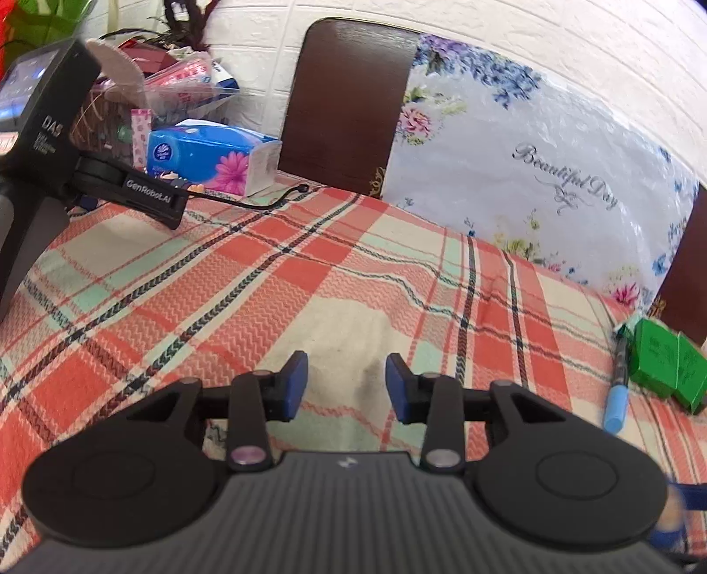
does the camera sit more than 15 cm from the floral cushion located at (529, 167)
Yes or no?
Yes.

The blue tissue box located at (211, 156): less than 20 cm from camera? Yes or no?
No.

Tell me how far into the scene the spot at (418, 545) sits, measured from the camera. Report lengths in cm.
3.9 cm.

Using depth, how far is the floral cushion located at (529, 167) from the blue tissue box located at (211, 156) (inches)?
Around 14.8 in, point to point.

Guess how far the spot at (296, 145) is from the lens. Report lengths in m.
Close to 0.452 m.

